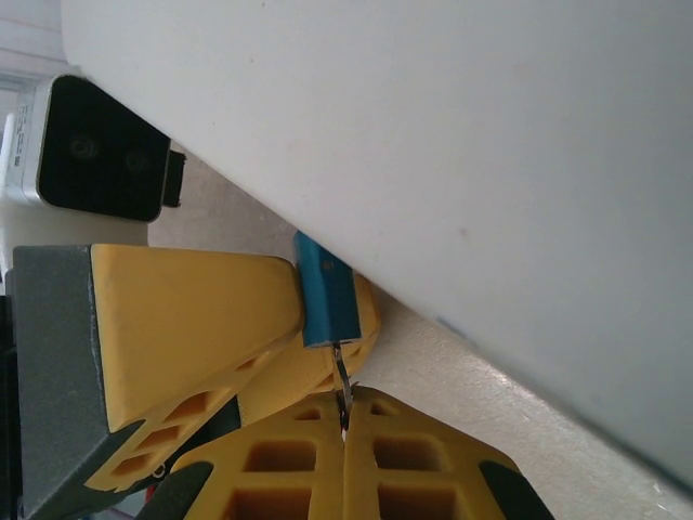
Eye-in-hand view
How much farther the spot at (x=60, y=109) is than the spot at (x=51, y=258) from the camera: 1.5 in.
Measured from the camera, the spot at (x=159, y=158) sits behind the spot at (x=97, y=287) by 3.1 in.
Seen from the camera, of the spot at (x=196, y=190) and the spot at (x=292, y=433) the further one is the spot at (x=196, y=190).
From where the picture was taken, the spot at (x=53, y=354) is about 3.3 in away.
